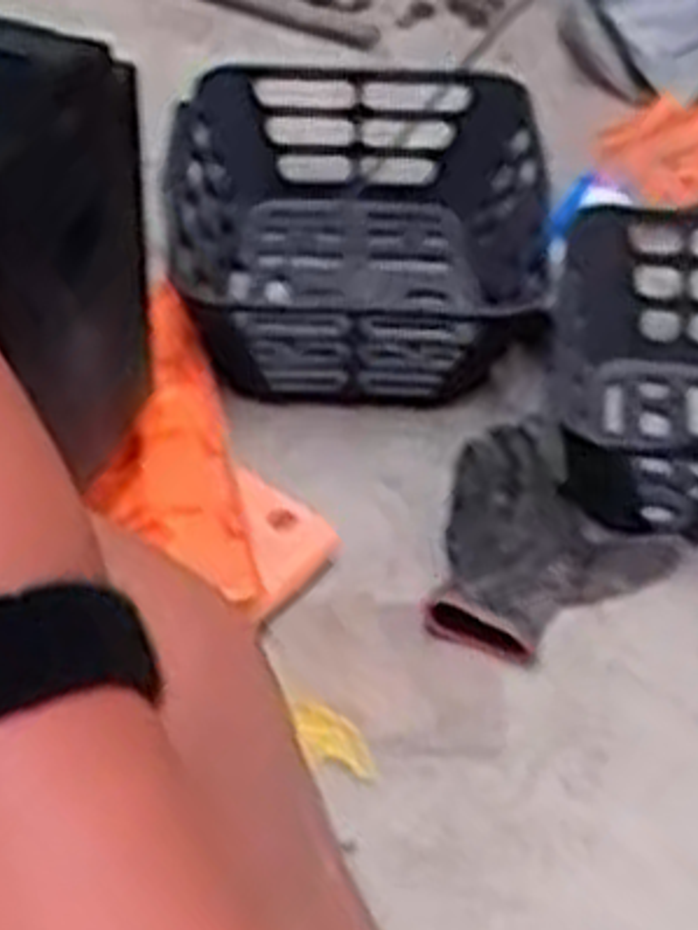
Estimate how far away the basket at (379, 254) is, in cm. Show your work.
Edge pixels: (165, 232), (546, 232)
Actual span ≈ 28.2 cm
Span in pixels = 546 - 165 = 381 px
Focal length ≈ 1720 px
Depth = focal length × actual span / span in pixels = 1720 × 28.2 / 381 = 127.3 cm
